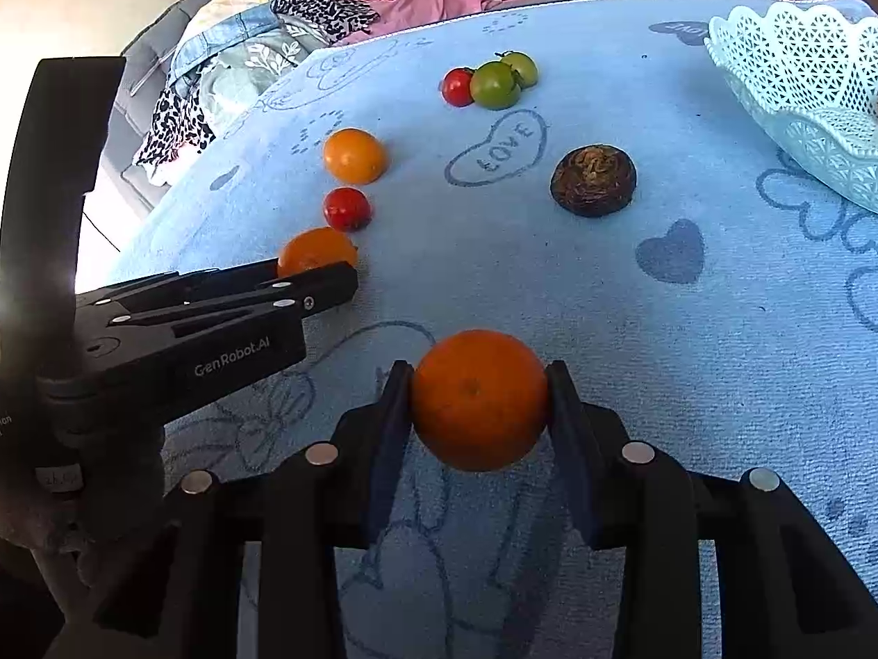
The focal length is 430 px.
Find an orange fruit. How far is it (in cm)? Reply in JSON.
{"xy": [478, 386], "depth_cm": 10.2}
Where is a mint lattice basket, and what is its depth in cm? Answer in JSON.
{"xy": [810, 76], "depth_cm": 19.8}
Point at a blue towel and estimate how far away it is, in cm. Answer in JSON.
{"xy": [749, 317], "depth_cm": 13.7}
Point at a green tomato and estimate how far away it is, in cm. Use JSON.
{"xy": [494, 88], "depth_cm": 27.1}
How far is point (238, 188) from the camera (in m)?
0.32
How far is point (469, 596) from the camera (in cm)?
10.4
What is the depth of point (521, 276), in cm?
18.3
